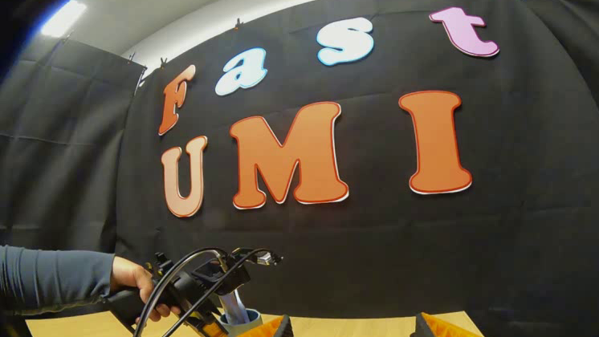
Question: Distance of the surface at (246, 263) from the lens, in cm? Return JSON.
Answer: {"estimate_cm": 73.5}

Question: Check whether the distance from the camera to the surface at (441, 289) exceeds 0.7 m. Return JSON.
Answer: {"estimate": false}

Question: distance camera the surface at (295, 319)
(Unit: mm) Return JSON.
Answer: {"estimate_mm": 633}

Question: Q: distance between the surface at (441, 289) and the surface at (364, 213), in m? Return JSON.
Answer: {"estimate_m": 0.297}

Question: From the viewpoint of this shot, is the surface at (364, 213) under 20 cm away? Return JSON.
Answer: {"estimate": false}

